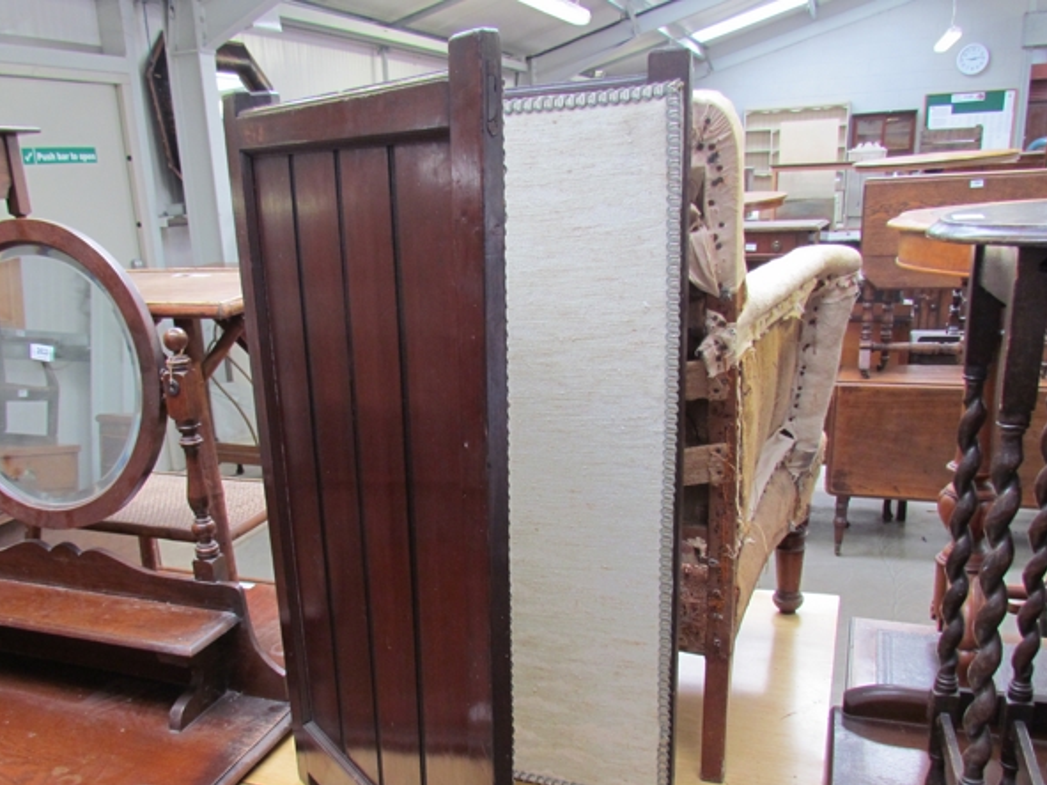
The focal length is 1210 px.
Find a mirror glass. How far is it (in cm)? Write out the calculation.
Location: (43, 376)
Edge pixels: (15, 248), (71, 504)
Size in the image = sqrt((71 - 15)^2 + (504 - 248)^2) = 262 px
Real size: about 39.1 cm
Distance from the camera = focal length * real size / size in the image = 1210 * 39.1 / 262 = 180.6 cm
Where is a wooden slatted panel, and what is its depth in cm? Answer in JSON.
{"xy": [392, 465], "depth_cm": 128.5}
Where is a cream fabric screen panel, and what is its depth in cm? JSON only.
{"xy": [596, 433], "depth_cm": 140.8}
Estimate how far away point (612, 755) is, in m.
1.52
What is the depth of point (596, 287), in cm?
135.3
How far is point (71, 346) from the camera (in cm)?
178.9
